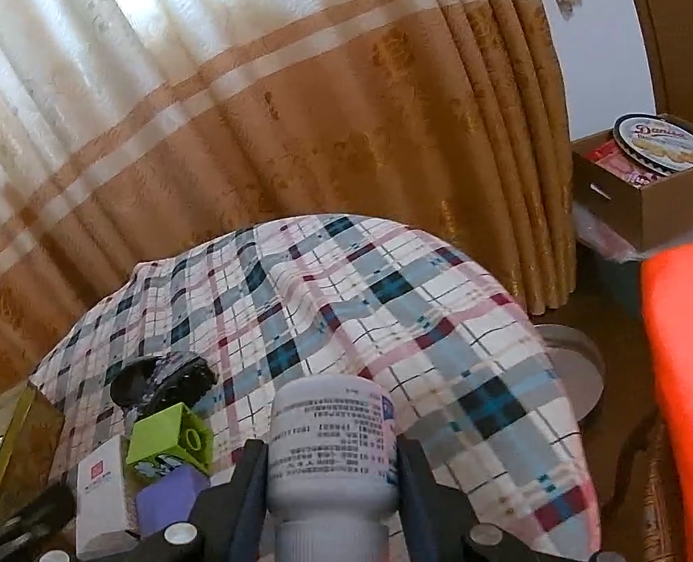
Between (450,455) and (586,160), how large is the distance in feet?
2.722

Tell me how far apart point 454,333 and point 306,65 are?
0.557 meters

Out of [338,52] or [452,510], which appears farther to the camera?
[338,52]

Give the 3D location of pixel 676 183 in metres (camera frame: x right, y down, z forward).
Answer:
(0.608, -0.206, 0.613)

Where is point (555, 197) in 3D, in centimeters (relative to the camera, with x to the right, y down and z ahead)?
(40.1, -17.2, 75.4)

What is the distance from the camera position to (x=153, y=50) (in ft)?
1.649

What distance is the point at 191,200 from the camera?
59.1 centimetres

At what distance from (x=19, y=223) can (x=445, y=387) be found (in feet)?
2.201

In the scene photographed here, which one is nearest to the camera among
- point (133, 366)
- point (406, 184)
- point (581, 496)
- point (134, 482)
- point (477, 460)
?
point (581, 496)

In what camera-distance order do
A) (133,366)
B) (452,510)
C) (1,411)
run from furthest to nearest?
(1,411) → (133,366) → (452,510)

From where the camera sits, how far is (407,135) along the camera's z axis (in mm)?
740

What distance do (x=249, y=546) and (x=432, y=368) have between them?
0.134 m

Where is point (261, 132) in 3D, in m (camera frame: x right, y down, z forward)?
(-0.121, -0.220, 0.595)

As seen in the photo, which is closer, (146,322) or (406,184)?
(146,322)

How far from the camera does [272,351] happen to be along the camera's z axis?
267 millimetres

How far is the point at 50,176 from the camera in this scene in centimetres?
52.4

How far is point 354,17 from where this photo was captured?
2.032ft

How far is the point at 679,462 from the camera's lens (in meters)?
0.221

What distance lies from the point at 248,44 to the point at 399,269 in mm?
518

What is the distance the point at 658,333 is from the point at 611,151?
65.2 cm

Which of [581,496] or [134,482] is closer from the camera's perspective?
[581,496]

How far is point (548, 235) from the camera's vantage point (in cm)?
79.3

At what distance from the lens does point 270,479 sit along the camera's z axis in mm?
96
